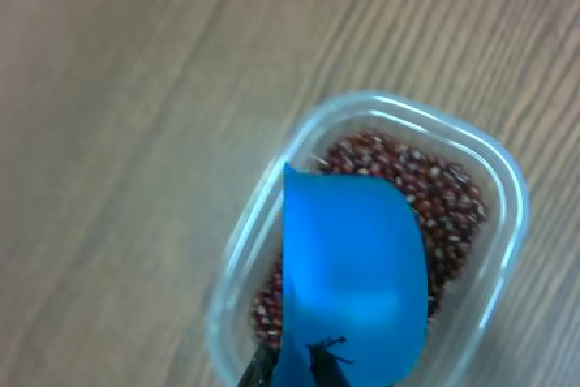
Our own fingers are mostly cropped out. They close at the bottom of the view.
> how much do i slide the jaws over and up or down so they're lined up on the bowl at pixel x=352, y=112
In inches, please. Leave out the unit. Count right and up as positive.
0.8, 1.2
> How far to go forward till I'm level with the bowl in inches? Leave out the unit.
5.2
